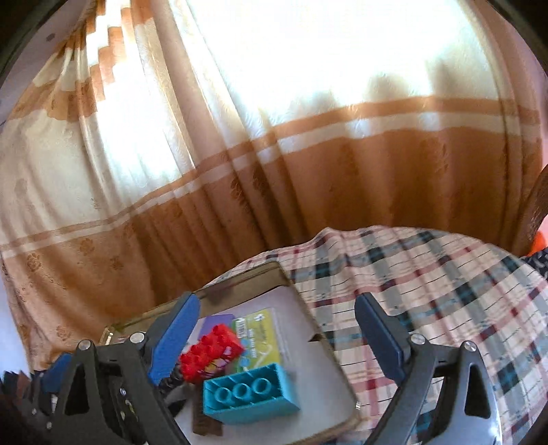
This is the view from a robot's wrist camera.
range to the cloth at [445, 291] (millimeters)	164
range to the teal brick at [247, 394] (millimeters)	116
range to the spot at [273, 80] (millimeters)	354
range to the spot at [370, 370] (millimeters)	142
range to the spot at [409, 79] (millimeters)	232
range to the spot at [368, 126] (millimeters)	323
